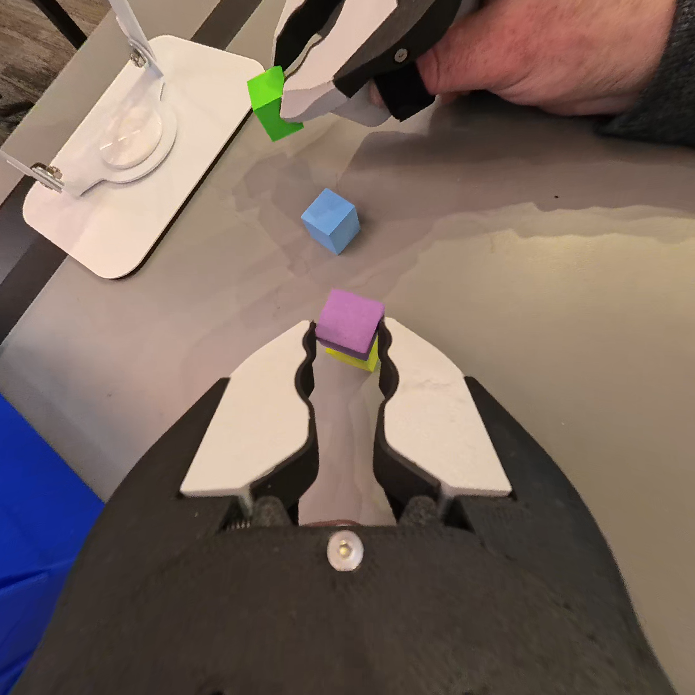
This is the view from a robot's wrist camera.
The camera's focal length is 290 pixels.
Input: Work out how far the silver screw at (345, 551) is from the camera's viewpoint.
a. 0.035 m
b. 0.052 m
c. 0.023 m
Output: b.
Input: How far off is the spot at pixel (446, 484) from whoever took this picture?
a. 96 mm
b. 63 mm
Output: b.
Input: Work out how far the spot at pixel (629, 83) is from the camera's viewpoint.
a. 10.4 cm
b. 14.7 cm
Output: b.
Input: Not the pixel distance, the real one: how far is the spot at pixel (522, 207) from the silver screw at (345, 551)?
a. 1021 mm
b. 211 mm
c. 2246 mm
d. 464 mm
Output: b.
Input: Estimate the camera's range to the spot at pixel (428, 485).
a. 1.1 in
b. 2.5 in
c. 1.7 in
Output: b.
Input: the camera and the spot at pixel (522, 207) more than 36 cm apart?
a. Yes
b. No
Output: b.
